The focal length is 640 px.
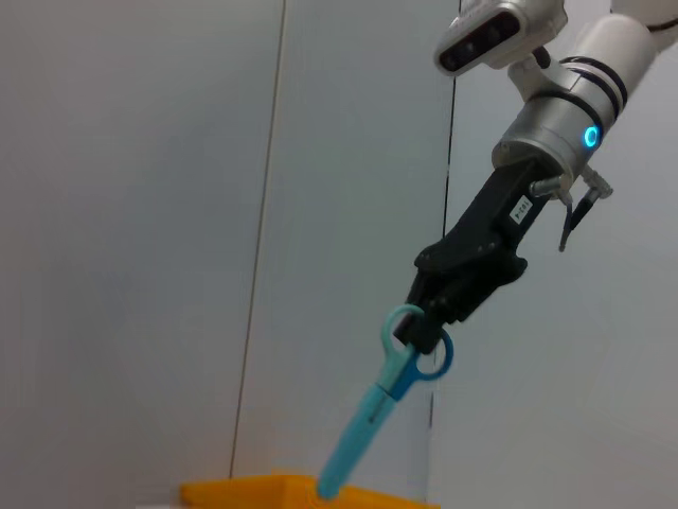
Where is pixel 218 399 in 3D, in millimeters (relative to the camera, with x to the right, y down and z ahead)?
(-101, 127, 580)

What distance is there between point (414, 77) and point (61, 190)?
0.563 m

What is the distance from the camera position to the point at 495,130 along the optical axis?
3.075 ft

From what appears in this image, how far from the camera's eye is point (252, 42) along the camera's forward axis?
0.616 meters

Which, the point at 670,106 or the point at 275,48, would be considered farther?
the point at 670,106

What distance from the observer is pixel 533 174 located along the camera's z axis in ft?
1.471

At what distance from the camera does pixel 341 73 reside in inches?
29.17

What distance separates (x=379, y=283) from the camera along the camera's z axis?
2.660ft

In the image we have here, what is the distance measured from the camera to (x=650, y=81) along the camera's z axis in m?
0.830

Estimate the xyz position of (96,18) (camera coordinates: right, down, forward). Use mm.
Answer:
(-171, -175, 477)

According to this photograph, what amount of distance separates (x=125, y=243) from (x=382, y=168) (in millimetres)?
404

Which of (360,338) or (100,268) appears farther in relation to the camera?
(360,338)

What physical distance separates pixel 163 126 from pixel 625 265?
1.930ft

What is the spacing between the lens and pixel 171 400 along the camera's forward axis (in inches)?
21.03

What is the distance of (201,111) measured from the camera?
0.562 m

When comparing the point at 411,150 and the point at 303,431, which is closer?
the point at 303,431

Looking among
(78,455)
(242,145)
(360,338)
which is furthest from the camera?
(360,338)

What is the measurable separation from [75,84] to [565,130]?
1.135 feet

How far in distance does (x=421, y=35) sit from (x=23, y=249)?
25.50 inches

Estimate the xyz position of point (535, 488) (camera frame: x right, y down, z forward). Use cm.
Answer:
(25.8, 29.2, 82.4)

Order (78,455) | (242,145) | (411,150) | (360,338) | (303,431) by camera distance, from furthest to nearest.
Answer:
(411,150) → (360,338) → (303,431) → (242,145) → (78,455)

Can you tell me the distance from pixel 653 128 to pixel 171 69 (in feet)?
1.994

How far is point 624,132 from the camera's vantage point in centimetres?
83.8
